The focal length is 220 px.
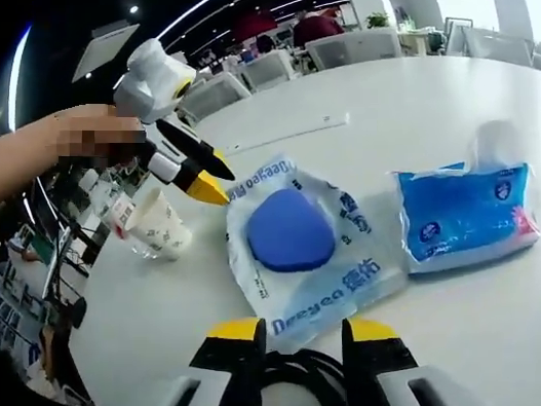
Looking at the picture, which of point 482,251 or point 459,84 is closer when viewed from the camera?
point 482,251

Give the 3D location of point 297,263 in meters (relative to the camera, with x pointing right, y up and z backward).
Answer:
(0.022, -0.052, -0.180)

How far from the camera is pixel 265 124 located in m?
0.522

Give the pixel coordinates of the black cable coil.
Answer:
(296, 405)

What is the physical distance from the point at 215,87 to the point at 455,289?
3.910 ft

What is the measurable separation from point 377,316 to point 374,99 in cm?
42.6

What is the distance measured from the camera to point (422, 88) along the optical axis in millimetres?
352

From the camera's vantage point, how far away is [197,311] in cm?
20.8

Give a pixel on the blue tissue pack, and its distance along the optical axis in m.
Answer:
(465, 218), 0.114 m

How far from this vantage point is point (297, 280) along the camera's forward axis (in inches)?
6.72

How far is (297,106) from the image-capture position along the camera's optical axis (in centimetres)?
53.0

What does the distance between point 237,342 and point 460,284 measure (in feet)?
0.521

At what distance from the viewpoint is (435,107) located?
281 mm

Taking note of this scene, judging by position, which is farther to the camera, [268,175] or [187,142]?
[268,175]

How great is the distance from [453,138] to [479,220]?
0.176 meters

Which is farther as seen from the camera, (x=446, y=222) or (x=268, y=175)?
(x=268, y=175)

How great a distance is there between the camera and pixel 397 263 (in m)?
0.147

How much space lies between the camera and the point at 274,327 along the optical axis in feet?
0.474

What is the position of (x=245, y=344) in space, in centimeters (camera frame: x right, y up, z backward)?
(-1.2, -5.8, -7.7)
